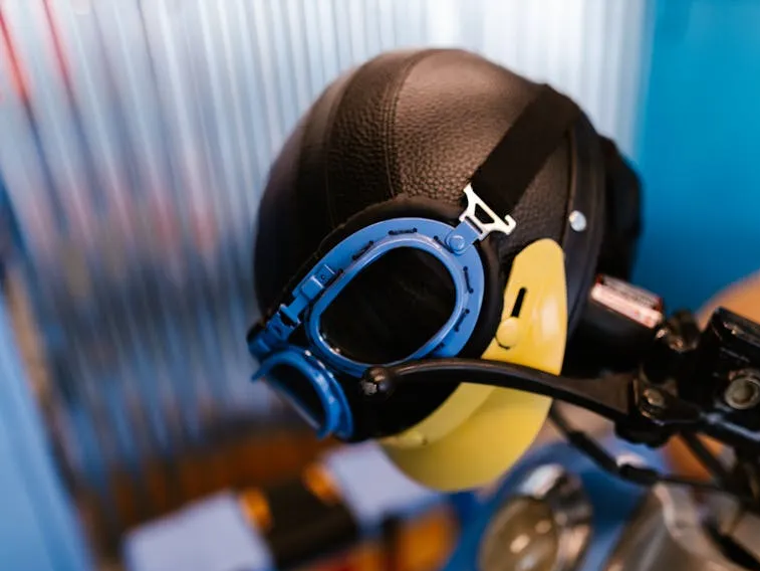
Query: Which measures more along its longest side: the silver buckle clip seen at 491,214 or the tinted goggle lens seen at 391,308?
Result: It'd be the tinted goggle lens.
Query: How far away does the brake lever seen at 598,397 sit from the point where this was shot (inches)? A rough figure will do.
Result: Its depth is about 24 inches.
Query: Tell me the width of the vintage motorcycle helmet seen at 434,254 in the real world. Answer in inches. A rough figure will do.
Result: Around 9 inches across.
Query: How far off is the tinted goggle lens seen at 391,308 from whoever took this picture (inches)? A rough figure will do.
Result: Close to 23 inches.
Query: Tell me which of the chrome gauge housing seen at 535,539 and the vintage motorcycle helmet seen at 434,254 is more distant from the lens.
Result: I'd go with the chrome gauge housing.
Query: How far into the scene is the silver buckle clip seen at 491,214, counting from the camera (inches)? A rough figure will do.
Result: Roughly 22 inches from the viewpoint.
